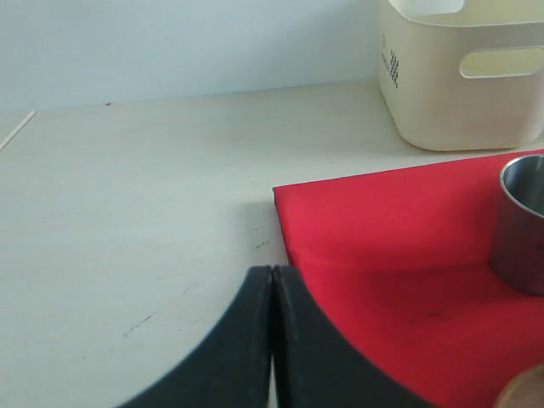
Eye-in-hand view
- With x growing to the right, is centre_x minus the red cloth at (388, 246)'s x less than zero?
- Yes.
- If you read the photo like a line of English text, does the cup come before or after the middle?
- After.
- Of the gripper's right or left sides in the wrist camera view, which one lacks the cup?
- Left.
